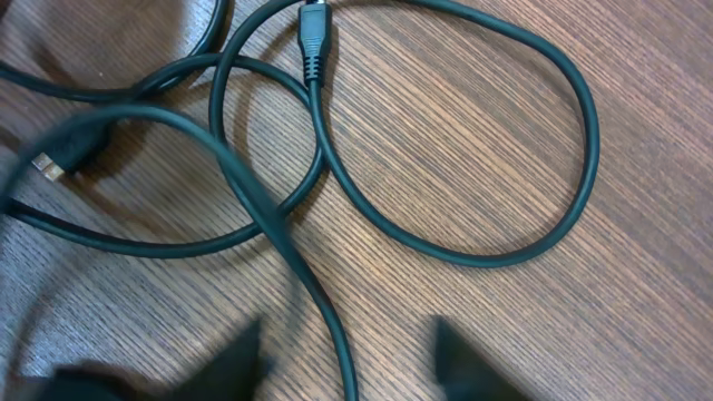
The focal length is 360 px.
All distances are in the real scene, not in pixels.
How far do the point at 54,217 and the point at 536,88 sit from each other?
0.220 meters

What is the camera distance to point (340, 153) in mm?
160

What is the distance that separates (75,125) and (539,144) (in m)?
0.199

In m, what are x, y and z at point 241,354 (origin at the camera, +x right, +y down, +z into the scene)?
(-0.023, 0.032, 0.074)

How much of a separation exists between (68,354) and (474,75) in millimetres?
208

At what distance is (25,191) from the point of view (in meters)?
0.146

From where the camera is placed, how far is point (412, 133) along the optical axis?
16.5cm

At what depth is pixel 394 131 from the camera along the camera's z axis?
16.4 cm

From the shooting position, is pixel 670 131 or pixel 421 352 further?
pixel 670 131

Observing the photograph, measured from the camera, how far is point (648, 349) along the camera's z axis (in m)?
0.157

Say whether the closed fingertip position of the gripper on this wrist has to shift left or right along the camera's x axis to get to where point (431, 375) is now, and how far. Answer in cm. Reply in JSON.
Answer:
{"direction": "right", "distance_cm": 3.3}

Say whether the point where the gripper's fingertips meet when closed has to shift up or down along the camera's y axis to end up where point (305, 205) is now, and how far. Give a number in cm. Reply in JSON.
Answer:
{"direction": "up", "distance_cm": 3.2}

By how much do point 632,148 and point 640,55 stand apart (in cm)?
5.1

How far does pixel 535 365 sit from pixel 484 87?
0.126m

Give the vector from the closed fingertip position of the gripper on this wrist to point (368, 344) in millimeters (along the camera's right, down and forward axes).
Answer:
(6, 24, 53)

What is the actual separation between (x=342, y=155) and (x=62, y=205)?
117 millimetres

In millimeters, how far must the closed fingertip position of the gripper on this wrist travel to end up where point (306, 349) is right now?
59

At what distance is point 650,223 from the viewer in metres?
0.167

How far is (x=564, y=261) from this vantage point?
0.527ft

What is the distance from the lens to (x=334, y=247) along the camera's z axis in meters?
0.153

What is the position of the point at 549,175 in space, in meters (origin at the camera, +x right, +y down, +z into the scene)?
(0.091, -0.011, 0.167)

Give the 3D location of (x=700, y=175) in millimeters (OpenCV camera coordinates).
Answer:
(168, -12, 174)

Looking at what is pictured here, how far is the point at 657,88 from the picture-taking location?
180mm

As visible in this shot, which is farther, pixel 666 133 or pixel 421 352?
pixel 666 133
